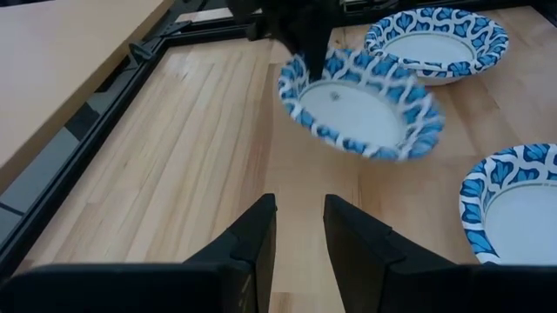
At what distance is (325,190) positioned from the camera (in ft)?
1.06

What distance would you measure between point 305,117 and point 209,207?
0.516ft

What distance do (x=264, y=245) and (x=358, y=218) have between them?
0.103ft

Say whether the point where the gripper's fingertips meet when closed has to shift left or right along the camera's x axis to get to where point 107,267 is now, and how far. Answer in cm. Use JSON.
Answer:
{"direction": "left", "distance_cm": 3.2}

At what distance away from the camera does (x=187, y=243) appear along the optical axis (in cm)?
30.8

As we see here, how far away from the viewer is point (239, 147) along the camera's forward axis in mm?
394

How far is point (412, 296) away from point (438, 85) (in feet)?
1.43

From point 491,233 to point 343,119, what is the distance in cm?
18.9

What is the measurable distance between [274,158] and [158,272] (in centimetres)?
33.6

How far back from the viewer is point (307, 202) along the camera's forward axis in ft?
1.04

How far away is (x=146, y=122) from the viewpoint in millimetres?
471

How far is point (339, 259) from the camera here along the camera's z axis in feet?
0.29

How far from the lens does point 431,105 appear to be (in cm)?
32.8

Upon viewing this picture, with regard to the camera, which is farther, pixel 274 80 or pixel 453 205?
pixel 274 80

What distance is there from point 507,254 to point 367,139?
0.17m

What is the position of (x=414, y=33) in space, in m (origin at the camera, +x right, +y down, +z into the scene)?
(0.227, -0.213, 0.473)

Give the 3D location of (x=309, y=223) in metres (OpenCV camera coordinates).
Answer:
(0.030, 0.069, 0.300)

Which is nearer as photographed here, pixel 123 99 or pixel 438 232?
pixel 438 232

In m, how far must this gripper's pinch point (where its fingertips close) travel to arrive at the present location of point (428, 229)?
0.22

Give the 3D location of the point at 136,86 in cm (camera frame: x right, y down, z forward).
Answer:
(-27.9, -14.1, 54.1)

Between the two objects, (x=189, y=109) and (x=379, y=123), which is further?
(x=189, y=109)

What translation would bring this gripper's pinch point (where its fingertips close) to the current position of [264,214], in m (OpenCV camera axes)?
(-0.015, -0.002, -0.024)

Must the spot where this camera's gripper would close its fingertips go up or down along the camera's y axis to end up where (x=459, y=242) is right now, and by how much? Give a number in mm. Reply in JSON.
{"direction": "down", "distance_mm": 59}

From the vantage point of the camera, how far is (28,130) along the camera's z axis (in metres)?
0.45

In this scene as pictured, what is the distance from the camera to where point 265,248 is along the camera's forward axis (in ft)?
0.24

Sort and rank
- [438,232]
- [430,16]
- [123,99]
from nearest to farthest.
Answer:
1. [438,232]
2. [430,16]
3. [123,99]

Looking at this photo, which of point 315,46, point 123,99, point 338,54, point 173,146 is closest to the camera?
point 315,46
